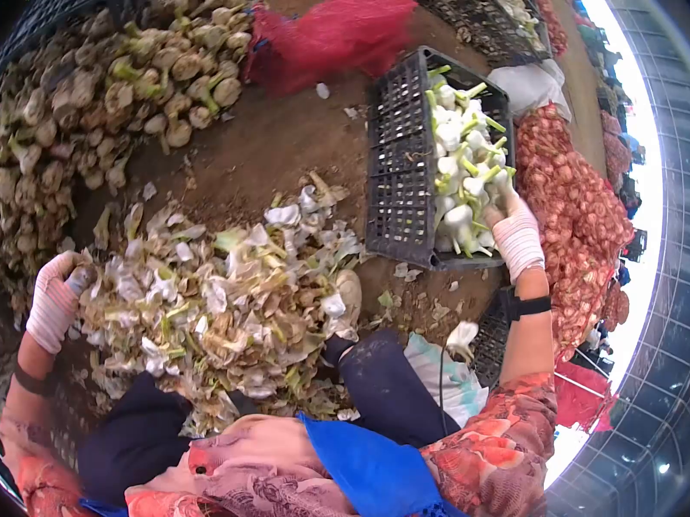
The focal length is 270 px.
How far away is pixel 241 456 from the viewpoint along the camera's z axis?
19.8cm

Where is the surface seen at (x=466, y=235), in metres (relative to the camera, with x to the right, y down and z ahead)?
(0.256, -0.049, 0.517)

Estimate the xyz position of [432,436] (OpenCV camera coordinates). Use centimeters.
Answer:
(11.9, 24.0, 28.3)

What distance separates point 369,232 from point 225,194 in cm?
34.4

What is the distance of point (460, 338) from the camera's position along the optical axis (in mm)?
522

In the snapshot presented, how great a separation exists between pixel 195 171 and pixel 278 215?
21.0 cm

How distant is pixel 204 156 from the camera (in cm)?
47.0

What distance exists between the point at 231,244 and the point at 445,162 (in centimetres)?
43.3

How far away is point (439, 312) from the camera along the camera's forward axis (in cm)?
81.7

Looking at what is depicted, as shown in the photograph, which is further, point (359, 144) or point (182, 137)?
point (359, 144)

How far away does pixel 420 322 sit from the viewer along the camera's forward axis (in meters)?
0.790

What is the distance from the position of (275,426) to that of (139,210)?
47.9 centimetres

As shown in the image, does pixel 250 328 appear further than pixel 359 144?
No

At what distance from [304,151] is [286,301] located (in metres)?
0.333

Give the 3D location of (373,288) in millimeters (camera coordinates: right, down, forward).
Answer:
(76, 81, 702)

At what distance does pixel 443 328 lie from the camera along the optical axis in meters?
0.841

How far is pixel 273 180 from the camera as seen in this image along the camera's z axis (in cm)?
54.3

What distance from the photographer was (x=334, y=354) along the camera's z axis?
1.845ft

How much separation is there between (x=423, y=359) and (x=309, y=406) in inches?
14.74

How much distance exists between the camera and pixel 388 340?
1.575ft
